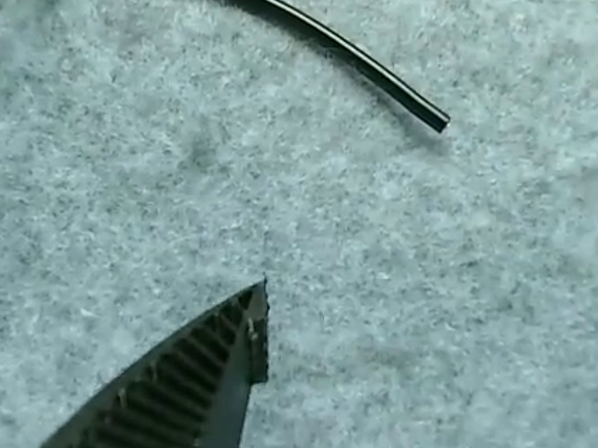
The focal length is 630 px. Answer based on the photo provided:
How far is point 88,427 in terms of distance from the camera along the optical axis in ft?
0.297

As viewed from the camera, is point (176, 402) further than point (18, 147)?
No

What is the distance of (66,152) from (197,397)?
0.072 meters

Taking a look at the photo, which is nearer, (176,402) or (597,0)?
(176,402)

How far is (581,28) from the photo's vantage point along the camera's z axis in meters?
0.137

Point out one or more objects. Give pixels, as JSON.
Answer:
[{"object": "black cable", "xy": [438, 122]}]

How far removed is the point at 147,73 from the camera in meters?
0.143

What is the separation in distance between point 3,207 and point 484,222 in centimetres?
10.9

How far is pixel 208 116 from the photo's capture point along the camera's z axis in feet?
0.466

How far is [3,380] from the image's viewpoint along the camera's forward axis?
0.148 meters

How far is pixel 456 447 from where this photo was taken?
5.63 inches

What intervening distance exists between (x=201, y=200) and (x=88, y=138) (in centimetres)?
3.0

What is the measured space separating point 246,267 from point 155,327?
2.5 cm

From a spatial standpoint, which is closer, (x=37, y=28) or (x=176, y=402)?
(x=176, y=402)

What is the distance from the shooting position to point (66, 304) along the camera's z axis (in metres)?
0.146

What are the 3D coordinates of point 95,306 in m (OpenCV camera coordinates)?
(-0.046, 0.019, 0.145)

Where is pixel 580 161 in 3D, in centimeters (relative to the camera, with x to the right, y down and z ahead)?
(6.2, -1.4, 13.8)

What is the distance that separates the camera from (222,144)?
0.466 feet
